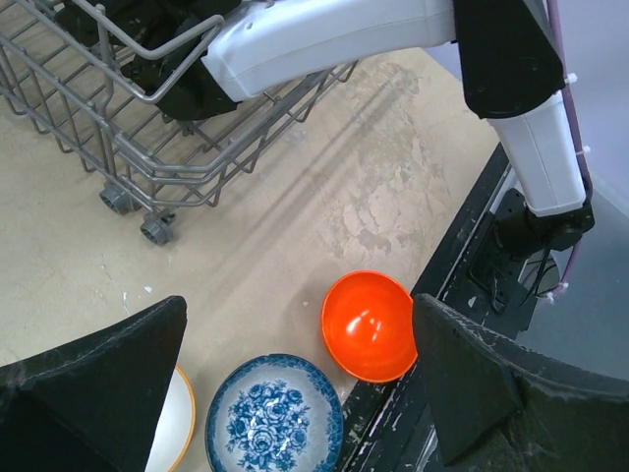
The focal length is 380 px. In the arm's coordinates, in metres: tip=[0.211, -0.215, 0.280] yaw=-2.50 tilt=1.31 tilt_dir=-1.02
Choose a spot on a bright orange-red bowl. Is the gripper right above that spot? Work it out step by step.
Bright orange-red bowl: pixel (368, 307)
Where the gripper would land: (231, 372)
Gap right in the image: about 0.145 m
Gap up in the image: about 0.077 m
Image right, in the arm's axes = (cos(yaw), sin(yaw)) = (cos(-2.50), sin(-2.50)) = (-0.801, -0.598)
Image up, in the arm's axes = (-sin(yaw), cos(yaw)) = (0.598, -0.801)
Move = gap right * image right + gap up * image up = 0.145 * (-0.801, -0.598) + 0.077 * (0.598, -0.801) = (-0.070, -0.148) m
New position = tip + move = (0.211, -0.215) + (-0.070, -0.148) = (0.141, -0.363) m
Length of the move = sqrt((-0.070)^2 + (-0.148)^2) = 0.164 m
Lined up (within 0.02 m)? 0.164 >= 0.02, so no
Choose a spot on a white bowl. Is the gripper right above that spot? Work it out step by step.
White bowl: pixel (175, 425)
Where the gripper would land: (231, 372)
Gap right in the image: about -0.040 m
Gap up in the image: about -0.041 m
Image right, in the arm's axes = (cos(yaw), sin(yaw)) = (cos(-2.50), sin(-2.50)) = (-0.801, -0.598)
Image up, in the arm's axes = (-sin(yaw), cos(yaw)) = (0.598, -0.801)
Move = gap right * image right + gap up * image up = -0.040 * (-0.801, -0.598) + (-0.041) * (0.598, -0.801) = (0.008, 0.057) m
New position = tip + move = (0.211, -0.215) + (0.008, 0.057) = (0.219, -0.158) m
Length of the move = sqrt(0.008^2 + 0.057^2) = 0.058 m
Lined up (within 0.02 m)? 0.058 >= 0.02, so no
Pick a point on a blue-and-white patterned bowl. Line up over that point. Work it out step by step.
Blue-and-white patterned bowl: pixel (273, 415)
Where the gripper would land: (231, 372)
Gap right in the image: about 0.049 m
Gap up in the image: about -0.032 m
Image right, in the arm's axes = (cos(yaw), sin(yaw)) = (cos(-2.50), sin(-2.50)) = (-0.801, -0.598)
Image up, in the arm's axes = (-sin(yaw), cos(yaw)) = (0.598, -0.801)
Move = gap right * image right + gap up * image up = 0.049 * (-0.801, -0.598) + (-0.032) * (0.598, -0.801) = (-0.058, -0.004) m
New position = tip + move = (0.211, -0.215) + (-0.058, -0.004) = (0.153, -0.219) m
Length of the move = sqrt((-0.058)^2 + (-0.004)^2) = 0.058 m
Lined up to begin with (within 0.02 m)? 0.058 >= 0.02, so no
